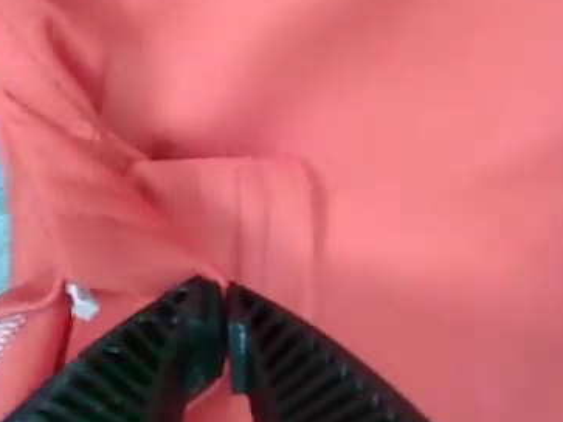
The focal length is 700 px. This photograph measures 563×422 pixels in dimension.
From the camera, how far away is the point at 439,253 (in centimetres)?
14.3

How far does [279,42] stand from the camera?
0.418 ft

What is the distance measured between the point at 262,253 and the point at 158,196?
2.4 centimetres

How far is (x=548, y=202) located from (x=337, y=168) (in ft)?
0.136

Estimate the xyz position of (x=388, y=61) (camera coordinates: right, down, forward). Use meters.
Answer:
(0.020, -0.028, 0.130)

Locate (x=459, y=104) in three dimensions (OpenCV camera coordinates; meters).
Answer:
(0.033, -0.020, 0.132)

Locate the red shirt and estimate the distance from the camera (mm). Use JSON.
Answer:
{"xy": [431, 123], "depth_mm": 134}

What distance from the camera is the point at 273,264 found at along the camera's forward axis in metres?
0.144

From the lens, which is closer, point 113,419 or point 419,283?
point 113,419

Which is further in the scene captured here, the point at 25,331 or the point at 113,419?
the point at 25,331

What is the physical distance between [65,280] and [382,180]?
2.64 inches

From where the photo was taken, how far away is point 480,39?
0.420 feet

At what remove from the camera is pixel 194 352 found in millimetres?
120

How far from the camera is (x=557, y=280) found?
145 mm

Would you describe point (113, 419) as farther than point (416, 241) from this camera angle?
No

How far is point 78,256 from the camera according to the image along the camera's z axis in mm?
138

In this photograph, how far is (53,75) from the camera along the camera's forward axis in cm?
12.9

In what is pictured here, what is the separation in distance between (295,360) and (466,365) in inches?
2.24
